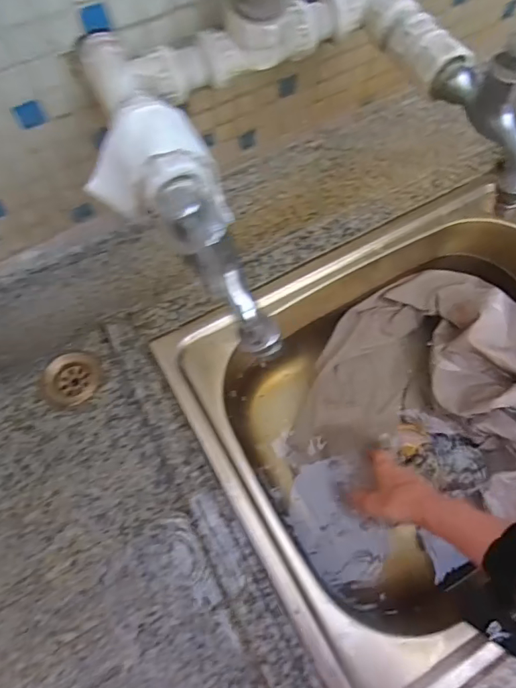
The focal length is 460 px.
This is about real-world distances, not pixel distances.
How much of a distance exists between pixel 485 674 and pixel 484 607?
0.098 meters

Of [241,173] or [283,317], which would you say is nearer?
[241,173]

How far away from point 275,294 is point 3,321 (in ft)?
1.042

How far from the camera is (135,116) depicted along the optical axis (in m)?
0.269

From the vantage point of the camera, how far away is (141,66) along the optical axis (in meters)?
0.299

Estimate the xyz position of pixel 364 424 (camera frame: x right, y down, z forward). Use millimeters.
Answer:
(149, 113, 644)

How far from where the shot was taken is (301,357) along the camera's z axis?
29.47 inches

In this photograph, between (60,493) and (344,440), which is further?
(344,440)

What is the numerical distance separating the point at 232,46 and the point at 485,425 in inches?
20.72

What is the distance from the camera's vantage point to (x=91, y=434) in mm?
523

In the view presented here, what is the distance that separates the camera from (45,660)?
437 millimetres

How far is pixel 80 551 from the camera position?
47.3 centimetres

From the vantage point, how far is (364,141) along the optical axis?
1.762 ft

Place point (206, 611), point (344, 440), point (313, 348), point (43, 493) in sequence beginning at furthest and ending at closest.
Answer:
1. point (313, 348)
2. point (344, 440)
3. point (43, 493)
4. point (206, 611)

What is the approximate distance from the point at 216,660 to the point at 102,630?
11.4 centimetres

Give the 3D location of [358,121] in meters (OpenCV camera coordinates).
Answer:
(0.109, -0.242, 0.501)

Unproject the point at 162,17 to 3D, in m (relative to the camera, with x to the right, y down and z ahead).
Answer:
(-0.067, -0.229, 0.323)

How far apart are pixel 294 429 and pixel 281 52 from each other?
48.4cm

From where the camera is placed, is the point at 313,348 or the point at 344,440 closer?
the point at 344,440

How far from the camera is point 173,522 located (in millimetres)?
482

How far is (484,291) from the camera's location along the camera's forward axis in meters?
0.672

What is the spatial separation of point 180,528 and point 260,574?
9.3cm

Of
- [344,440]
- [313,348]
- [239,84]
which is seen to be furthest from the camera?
[313,348]
